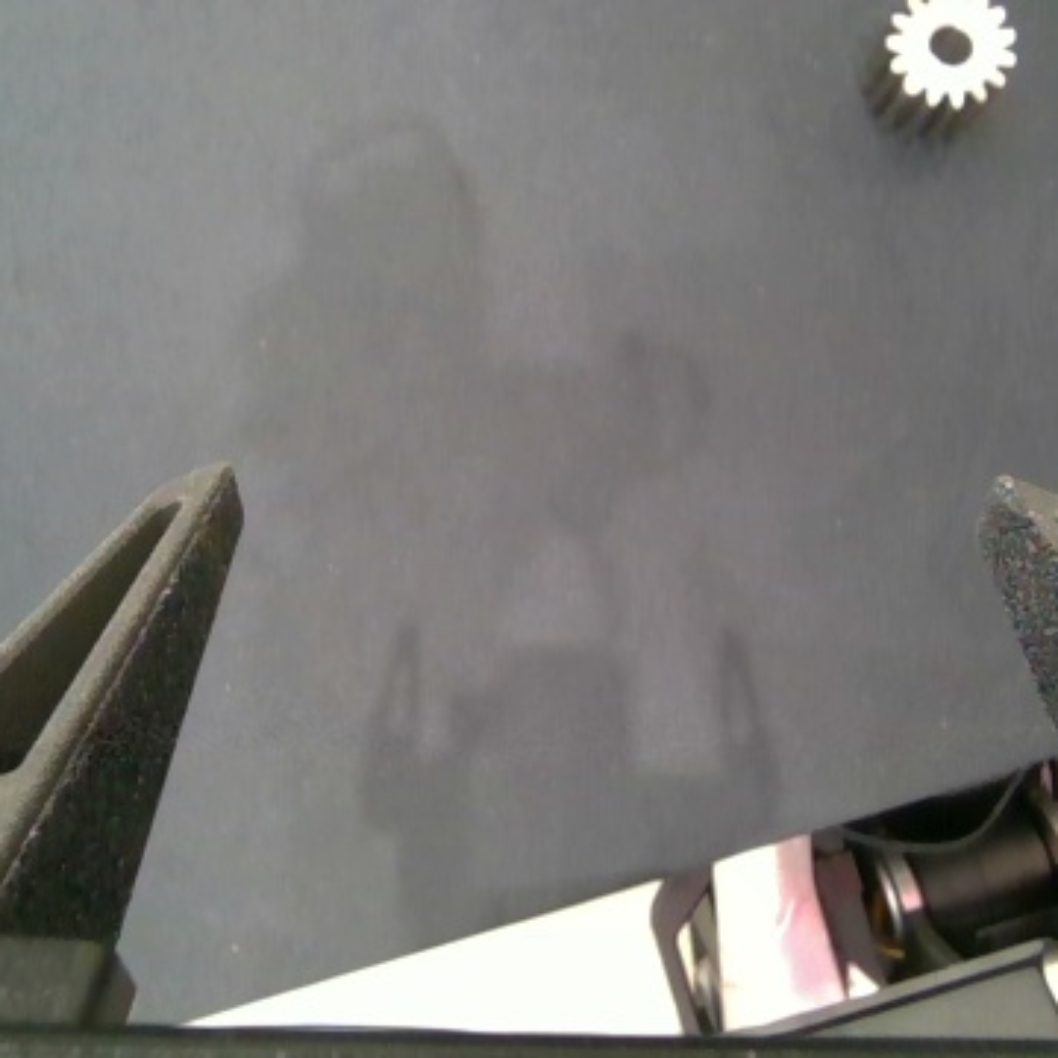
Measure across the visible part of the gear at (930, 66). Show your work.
Physical size ≈ 4.3 cm
Edge pixels: (883, 66), (1012, 66)
Apparent size = 1012 − 883 = 129 px
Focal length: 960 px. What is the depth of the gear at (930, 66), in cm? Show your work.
Distance from the camera = focal length × physical size ÷ apparent size = 960 × 4.3 ÷ 129 = 32.0 cm
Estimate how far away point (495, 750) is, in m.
0.321
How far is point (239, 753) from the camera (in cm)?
32.0
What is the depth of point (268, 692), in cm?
32.2
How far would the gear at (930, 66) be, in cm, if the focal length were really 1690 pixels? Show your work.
Distance from the camera = focal length × physical size ÷ apparent size = 1690 × 4.3 ÷ 129 = 56.3 cm
